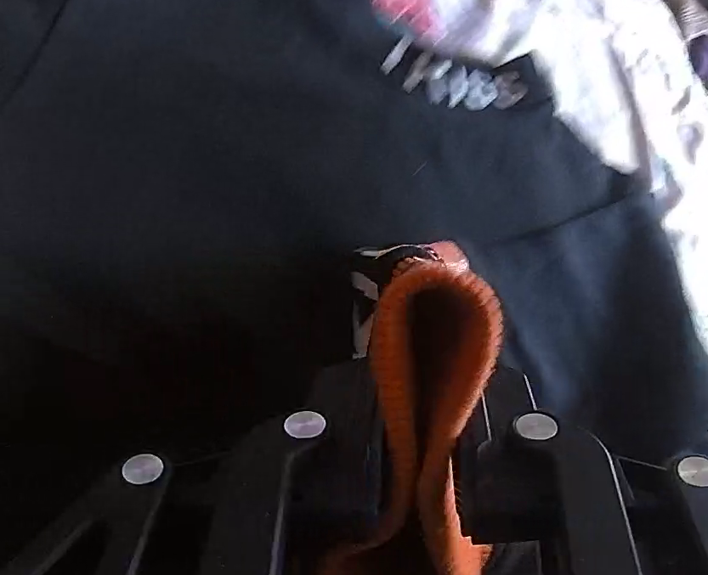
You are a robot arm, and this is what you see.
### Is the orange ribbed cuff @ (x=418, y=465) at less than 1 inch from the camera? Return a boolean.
False

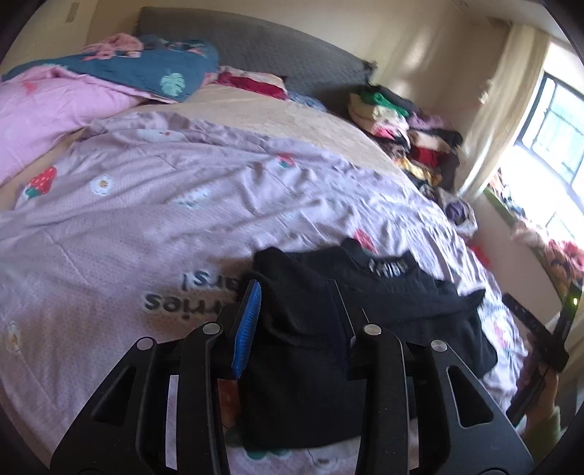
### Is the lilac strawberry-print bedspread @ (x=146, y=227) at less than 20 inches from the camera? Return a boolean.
True

